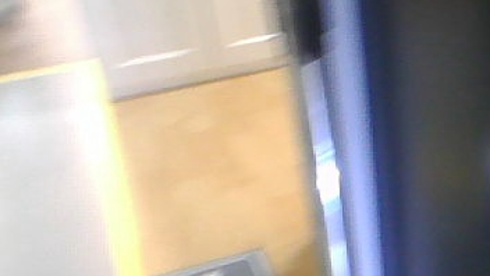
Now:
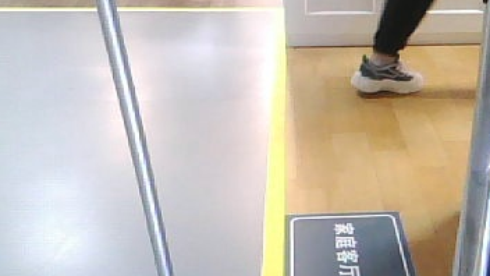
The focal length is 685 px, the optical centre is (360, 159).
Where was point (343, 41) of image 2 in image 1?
[167, 84]
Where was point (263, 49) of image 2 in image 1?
[83, 108]
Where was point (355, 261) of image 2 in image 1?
out of view
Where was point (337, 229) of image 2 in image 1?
out of view
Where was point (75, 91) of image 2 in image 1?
out of view
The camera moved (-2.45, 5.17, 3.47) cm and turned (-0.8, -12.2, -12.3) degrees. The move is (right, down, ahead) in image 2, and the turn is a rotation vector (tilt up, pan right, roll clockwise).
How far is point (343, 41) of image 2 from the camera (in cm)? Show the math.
In image 1: (167, 84)
Lens distortion: small
Corrected for the turn = (167, 84) rotated by (0.8, 12.2, 12.3) degrees = (337, 54)
Disparity in y = 54 - 41 = 13 px
Pixels from centre = 54 - 159 = -105 px
Depth = (focal length * move down - pixels from centre * move ahead) / disparity = (685 * 5.17 - (-105) * 3.47) / 13 = (3541.45 - (-364.35)) / 13 = 3905.8 / 13 = 300.4 cm
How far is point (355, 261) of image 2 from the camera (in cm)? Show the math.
In image 1: out of view, so can't triangulate
Depth by eye ≈ 163.4 cm
